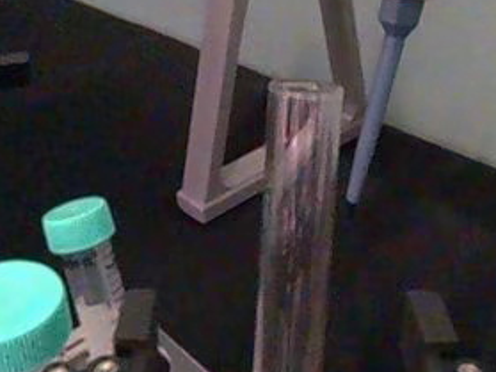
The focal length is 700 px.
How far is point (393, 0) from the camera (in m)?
0.286
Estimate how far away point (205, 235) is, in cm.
41.1
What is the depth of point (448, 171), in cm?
46.1
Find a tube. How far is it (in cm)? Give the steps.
Position in the image: (294, 218)
Opposite edges: (260, 267), (330, 271)
Size in the image = √((330 − 260)² + (271 − 267)²) = 70 px
Real size ≈ 1.7 cm
Distance = focal length × real size / size in the image = 700 × 1.7 / 70 = 17.0 cm
